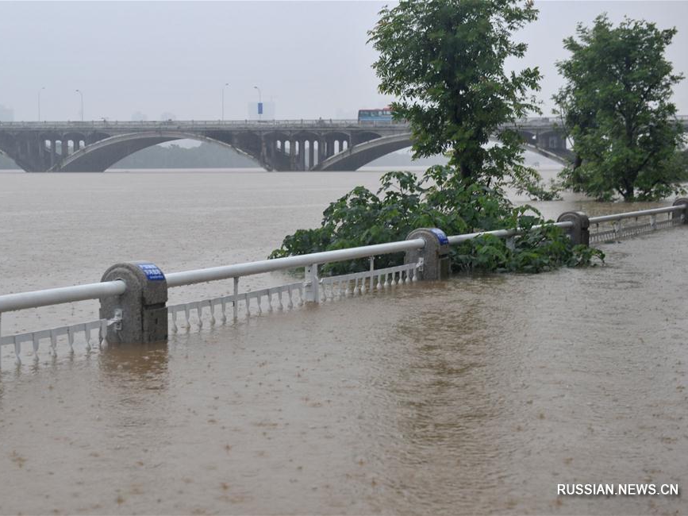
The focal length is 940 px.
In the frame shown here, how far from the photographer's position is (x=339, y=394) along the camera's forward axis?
6512mm

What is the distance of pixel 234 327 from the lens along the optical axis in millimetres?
9105

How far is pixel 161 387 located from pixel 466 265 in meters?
7.58

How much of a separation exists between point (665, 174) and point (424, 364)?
34.8m

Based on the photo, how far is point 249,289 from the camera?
13333 mm

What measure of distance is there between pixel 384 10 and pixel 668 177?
79.1ft

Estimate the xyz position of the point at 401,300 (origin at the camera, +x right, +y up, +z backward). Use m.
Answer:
(0.67, -0.49, -10.83)

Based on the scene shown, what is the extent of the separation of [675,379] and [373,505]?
3449mm

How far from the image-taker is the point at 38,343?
7.96m

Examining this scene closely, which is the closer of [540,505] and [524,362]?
[540,505]

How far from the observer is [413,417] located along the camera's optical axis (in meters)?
5.92

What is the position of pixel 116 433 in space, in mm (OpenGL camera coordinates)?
(-1348, -1040, -5563)

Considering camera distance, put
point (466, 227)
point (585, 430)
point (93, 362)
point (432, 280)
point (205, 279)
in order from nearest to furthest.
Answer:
point (585, 430), point (93, 362), point (205, 279), point (432, 280), point (466, 227)

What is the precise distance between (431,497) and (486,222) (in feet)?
35.5

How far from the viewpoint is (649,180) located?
39.5m

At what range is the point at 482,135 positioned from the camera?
2051 centimetres

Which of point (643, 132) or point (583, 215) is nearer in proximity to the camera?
point (583, 215)

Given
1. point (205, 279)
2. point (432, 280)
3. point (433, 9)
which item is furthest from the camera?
point (433, 9)

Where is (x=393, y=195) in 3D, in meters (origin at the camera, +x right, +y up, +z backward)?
(0.82, 1.02, -15.42)

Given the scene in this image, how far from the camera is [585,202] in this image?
141ft

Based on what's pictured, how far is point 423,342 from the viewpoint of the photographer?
8.40 m

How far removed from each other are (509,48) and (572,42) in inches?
889

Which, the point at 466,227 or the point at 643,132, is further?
the point at 643,132
